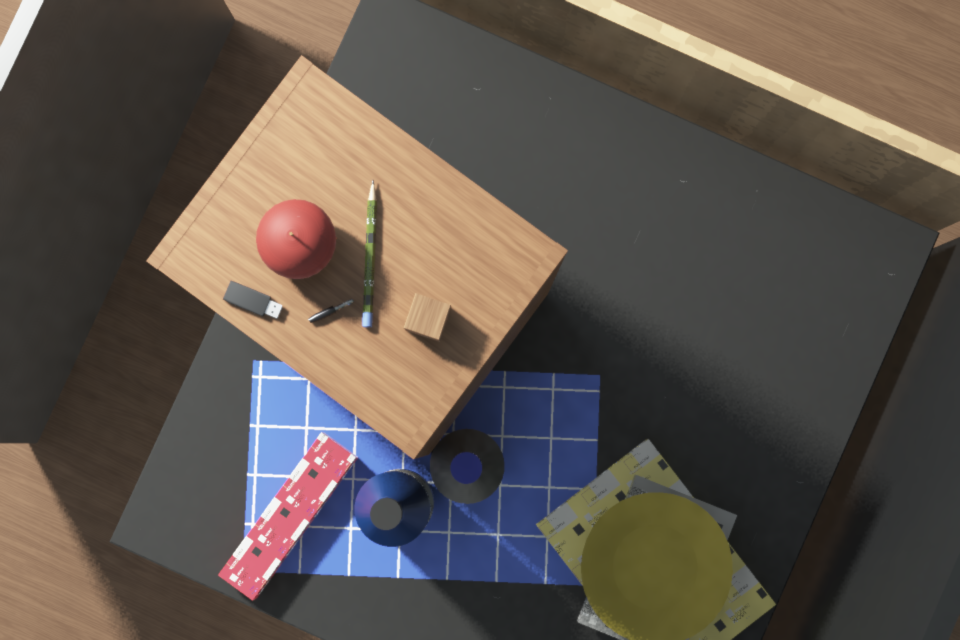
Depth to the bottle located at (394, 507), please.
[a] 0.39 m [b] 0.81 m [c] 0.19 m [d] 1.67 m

[d]

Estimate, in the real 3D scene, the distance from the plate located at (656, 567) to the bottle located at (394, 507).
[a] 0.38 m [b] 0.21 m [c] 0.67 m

[a]

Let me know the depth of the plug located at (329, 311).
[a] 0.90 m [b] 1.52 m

[b]

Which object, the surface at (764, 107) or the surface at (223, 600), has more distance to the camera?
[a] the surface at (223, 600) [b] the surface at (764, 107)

[a]

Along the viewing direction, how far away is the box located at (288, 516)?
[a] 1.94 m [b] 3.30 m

[a]

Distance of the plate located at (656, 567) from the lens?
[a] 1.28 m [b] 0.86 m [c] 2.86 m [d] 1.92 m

[d]

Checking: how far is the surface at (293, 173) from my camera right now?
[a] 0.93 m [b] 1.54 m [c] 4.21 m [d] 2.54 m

[b]

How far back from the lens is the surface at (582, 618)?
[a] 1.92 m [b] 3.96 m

[a]

